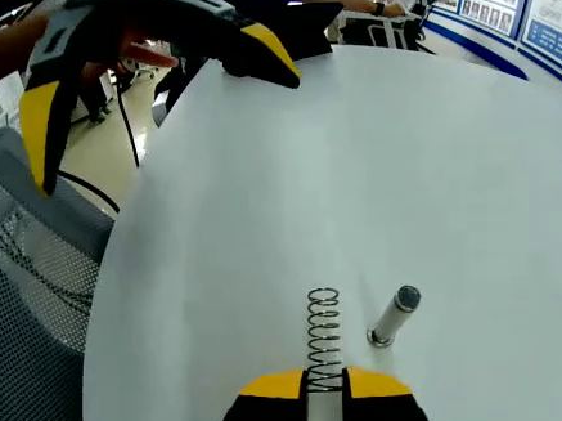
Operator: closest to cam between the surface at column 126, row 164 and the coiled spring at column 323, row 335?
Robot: The coiled spring at column 323, row 335 is nearer.
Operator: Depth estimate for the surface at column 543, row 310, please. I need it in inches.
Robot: That's 5.0 in.
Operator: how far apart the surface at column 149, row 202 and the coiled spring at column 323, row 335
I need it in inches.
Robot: Straight line: 7.8 in.
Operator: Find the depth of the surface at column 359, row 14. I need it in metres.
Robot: 1.529 m.
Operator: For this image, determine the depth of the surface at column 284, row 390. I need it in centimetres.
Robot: About 8.2 cm from the camera.
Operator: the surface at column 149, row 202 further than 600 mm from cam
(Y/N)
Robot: N
